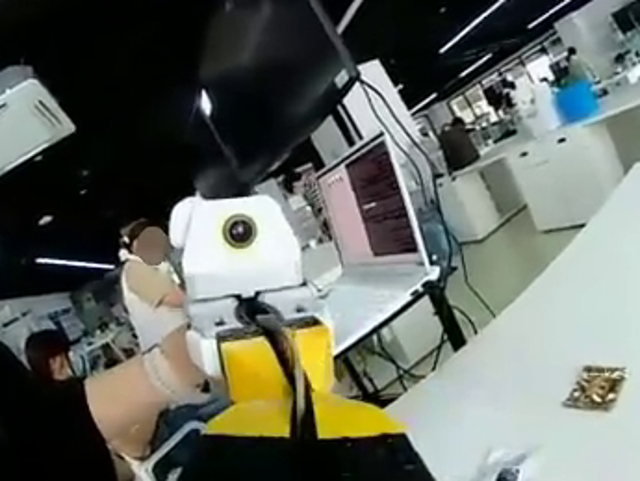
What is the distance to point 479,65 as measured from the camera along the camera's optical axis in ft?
16.028

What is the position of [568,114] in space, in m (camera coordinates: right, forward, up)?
(1.735, 2.221, 0.847)

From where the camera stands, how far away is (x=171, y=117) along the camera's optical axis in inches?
132.14

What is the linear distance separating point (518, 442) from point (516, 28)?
5811 mm

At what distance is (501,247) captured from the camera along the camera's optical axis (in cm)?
306.7

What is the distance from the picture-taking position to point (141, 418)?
31.8 cm

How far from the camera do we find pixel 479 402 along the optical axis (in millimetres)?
434

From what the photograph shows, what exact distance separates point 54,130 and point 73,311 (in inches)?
140.57

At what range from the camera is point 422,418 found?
1.538 ft

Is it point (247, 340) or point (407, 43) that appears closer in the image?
point (247, 340)

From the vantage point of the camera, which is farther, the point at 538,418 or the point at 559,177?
the point at 559,177

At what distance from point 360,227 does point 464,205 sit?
302.0 centimetres

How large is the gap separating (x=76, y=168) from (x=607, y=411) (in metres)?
4.200

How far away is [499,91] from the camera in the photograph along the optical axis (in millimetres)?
4578

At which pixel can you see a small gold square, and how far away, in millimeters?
(592, 385), 329 millimeters

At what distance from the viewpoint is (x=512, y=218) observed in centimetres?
362.2

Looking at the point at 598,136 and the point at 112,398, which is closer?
the point at 112,398

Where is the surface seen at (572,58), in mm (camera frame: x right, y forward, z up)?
(3469, 4102, 2411)
